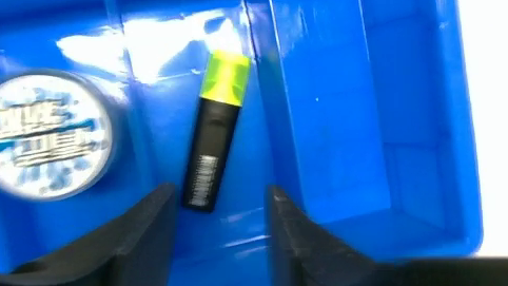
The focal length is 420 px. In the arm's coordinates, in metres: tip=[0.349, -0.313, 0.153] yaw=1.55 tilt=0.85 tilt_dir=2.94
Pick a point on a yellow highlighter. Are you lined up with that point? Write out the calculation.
Yellow highlighter: at (227, 74)
Going straight down, the gripper lands at: (191, 164)
Gap right in the image ≈ 0.022 m
Gap up in the image ≈ 0.056 m
Image right, in the arm's axes = (cos(yaw), sin(yaw)) = (cos(1.55), sin(1.55)) = (0.021, 1.000)
Image up, in the arm's axes = (-sin(yaw), cos(yaw)) = (-1.000, 0.021)
Move = gap right × image right + gap up × image up = 0.022 × (0.021, 1.000) + 0.056 × (-1.000, 0.021) = (-0.056, 0.023) m
New position = tip + move = (0.349, -0.313) + (-0.056, 0.023) = (0.293, -0.290) m
Length of the move = √((-0.056)² + 0.023²) = 0.061 m
Lined up (within 0.02 m)? 0.061 ≥ 0.02, so no
